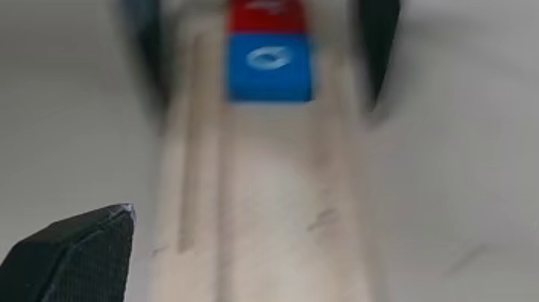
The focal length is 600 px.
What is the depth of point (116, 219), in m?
0.093
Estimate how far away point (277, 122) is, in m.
0.210
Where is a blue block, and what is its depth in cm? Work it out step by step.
Pixel: (269, 66)
Opposite edges: (226, 68), (310, 68)
Apparent span = 310 - 226 = 84 px
True span ~ 3.0 cm
Depth = focal length * true span / apparent span = 600 * 3.0 / 84 = 21.4 cm
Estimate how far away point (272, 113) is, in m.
0.213
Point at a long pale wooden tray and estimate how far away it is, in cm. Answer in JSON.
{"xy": [263, 266], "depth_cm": 17.1}
